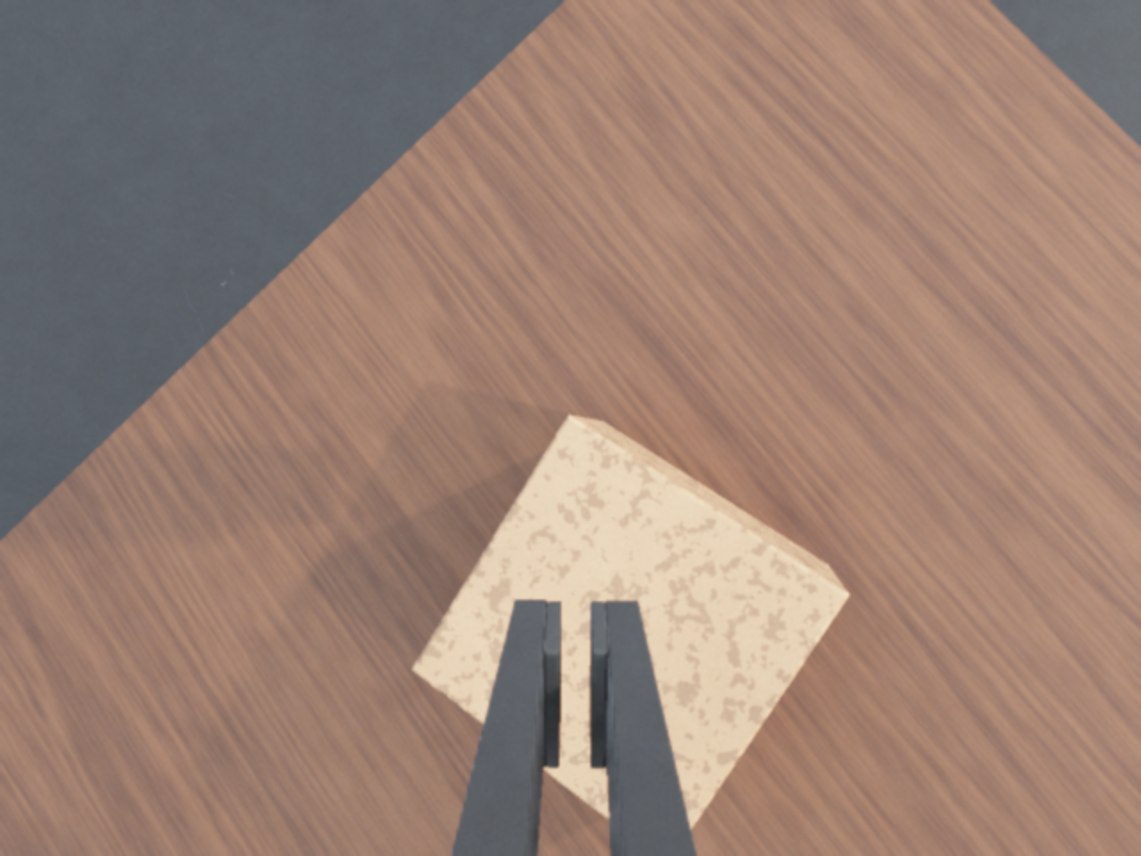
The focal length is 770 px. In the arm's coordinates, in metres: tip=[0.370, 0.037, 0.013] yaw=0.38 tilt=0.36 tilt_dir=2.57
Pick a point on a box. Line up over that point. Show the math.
Box: pixel (685, 585)
Where the gripper would land: (617, 604)
Offset right in the picture ≈ 0.015 m
Offset up in the picture ≈ 0.005 m
Picture right, in the arm's axes = (cos(yaw), sin(yaw)) = (cos(0.38), sin(0.38)) = (0.929, 0.371)
Picture up, in the arm's axes = (-sin(yaw), cos(yaw)) = (-0.371, 0.929)
Move = offset right · picture right + offset up · picture up = 0.015 · (0.929, 0.371) + 0.005 · (-0.371, 0.929) = (0.012, 0.010) m
Goal = tip + move = (0.370, 0.037) + (0.012, 0.010) = (0.382, 0.047) m
Distance to move = √(0.012² + 0.010²) = 0.016 m
Lined up to begin with (within 0.02 m)? 0.016 < 0.02, so yes
